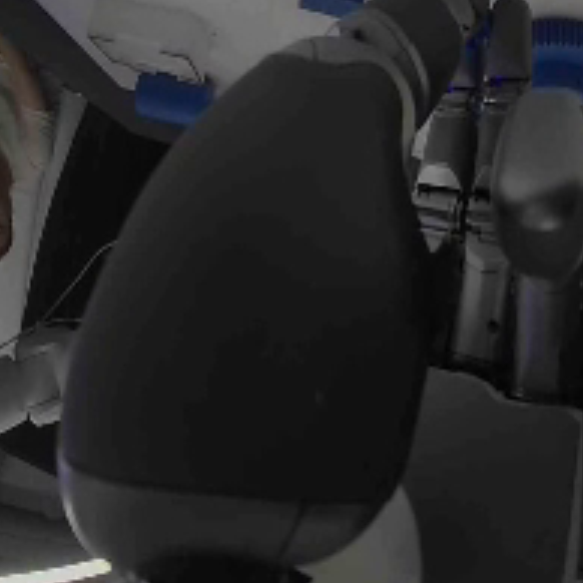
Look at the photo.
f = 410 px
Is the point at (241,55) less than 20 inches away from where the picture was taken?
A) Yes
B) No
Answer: A) Yes
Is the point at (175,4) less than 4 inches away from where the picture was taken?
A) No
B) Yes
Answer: A) No
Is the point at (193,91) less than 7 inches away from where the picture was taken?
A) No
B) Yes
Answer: A) No
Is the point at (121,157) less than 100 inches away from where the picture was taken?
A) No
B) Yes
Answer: B) Yes
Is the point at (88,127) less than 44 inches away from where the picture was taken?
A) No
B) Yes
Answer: A) No
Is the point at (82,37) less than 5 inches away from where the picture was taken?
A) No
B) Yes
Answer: A) No
